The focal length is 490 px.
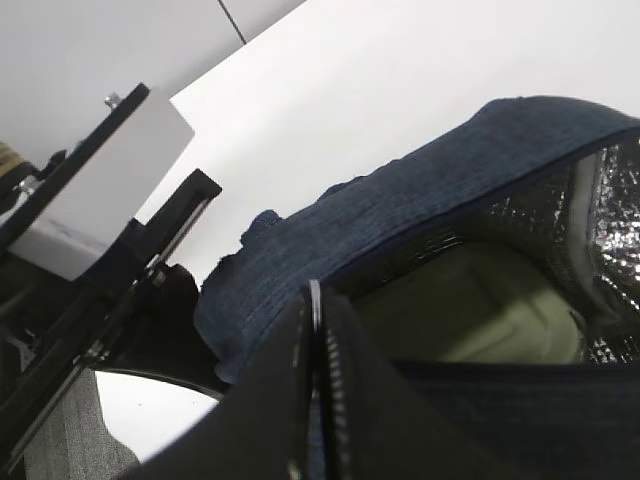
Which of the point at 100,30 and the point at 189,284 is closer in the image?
the point at 189,284

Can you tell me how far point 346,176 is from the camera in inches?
18.69

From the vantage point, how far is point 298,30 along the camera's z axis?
66.7 centimetres

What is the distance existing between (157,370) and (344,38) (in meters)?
0.494

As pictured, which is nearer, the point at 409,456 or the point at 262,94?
the point at 409,456

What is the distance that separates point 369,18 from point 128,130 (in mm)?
502

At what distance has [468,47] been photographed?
1.661 feet

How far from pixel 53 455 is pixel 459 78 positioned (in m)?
1.467

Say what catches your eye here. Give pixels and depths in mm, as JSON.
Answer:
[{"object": "pale green box lid", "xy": [469, 305], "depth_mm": 272}]

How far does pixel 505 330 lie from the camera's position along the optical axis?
0.254 meters

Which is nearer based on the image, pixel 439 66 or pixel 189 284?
pixel 189 284

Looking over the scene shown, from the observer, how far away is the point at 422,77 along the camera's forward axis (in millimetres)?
510

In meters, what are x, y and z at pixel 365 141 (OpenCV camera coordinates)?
(0.043, -0.081, 0.490)

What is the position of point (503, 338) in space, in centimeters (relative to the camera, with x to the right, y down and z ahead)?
(9.2, 5.9, 25.1)

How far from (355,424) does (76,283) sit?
0.167 m

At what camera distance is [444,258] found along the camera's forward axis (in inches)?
11.77

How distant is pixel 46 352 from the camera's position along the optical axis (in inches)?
7.68

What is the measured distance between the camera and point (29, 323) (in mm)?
195
